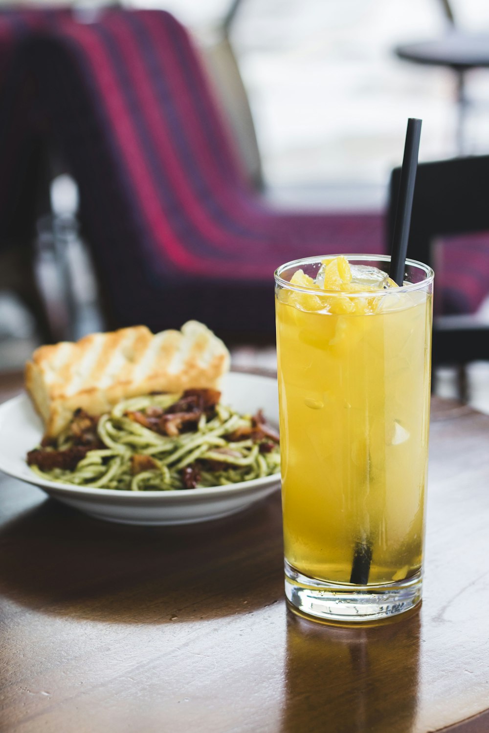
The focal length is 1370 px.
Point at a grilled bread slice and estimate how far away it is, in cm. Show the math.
Location: (121, 369)
Edges: (27, 388), (225, 347)
Size in pixels = sqrt((225 - 27)^2 + (388 - 347)^2) = 202 px
Real size ≈ 11.2 cm
Depth = focal length * real size / size in pixels = 1370 * 11.2 / 202 = 76.0 cm
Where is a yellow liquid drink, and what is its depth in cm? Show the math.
Location: (352, 436)
Edges: (352, 260), (355, 618)
Size in pixels = sqrt((355 - 352)^2 + (618 - 260)^2) = 358 px
Real size ≈ 15.0 cm
Depth = focal length * real size / size in pixels = 1370 * 15.0 / 358 = 57.4 cm
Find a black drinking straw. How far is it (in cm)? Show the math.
Location: (397, 275)
Edges: (357, 583), (412, 117)
Size in pixels = sqrt((412 - 357)^2 + (583 - 117)^2) = 469 px
Real size ≈ 19.5 cm
Depth = focal length * real size / size in pixels = 1370 * 19.5 / 469 = 57.0 cm
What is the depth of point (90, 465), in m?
0.684
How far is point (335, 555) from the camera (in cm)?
57.5
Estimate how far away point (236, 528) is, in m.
0.655
